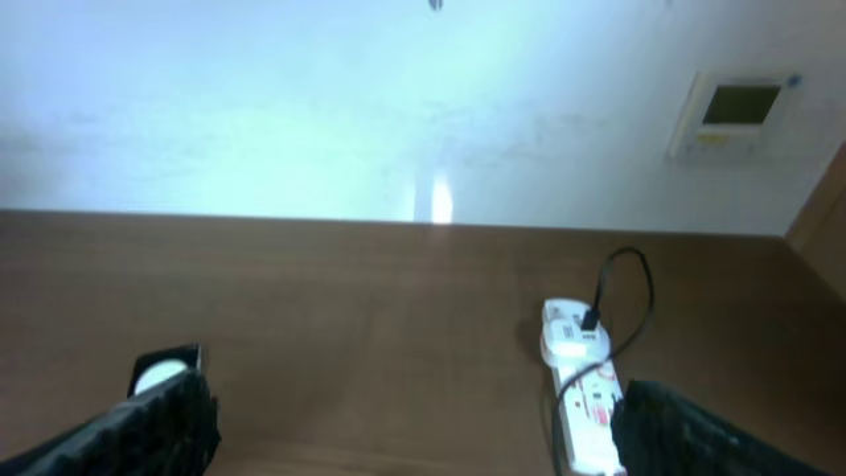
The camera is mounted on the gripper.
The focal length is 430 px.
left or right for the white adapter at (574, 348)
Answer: right
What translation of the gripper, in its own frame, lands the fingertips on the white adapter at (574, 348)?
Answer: right: 0.163 meters / down: 0.226 meters / forward: 0.294 meters
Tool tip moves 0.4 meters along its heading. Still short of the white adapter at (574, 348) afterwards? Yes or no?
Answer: no
